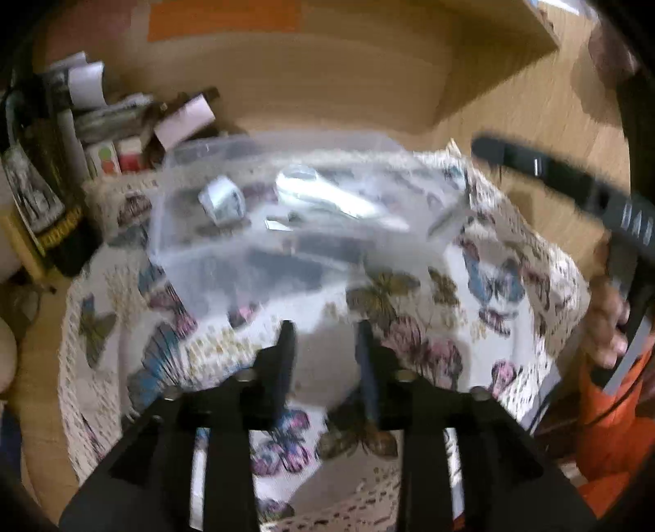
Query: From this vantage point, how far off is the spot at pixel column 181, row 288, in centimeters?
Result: roughly 13.4 cm
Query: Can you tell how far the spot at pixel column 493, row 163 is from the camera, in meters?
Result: roughly 0.102 m
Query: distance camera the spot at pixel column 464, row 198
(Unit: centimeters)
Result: roughly 21.0 cm
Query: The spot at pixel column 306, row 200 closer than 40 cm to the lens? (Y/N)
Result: Y
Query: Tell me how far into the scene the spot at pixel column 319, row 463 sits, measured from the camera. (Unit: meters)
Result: roughly 0.116 m
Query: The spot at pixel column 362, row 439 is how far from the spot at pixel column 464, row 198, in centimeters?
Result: roughly 22.1 cm
